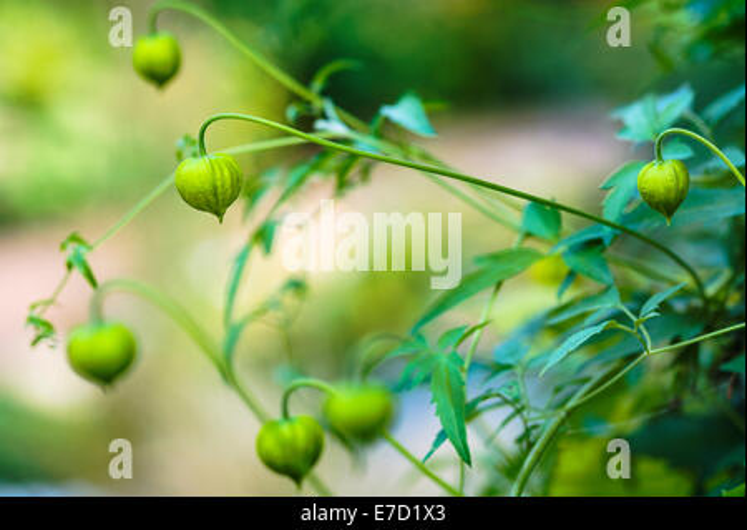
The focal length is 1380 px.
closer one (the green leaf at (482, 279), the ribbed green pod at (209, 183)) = ribbed green pod
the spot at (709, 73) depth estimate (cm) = 52.6
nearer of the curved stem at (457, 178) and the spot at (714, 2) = curved stem at (457, 178)
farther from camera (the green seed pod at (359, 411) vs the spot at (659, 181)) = green seed pod at (359, 411)
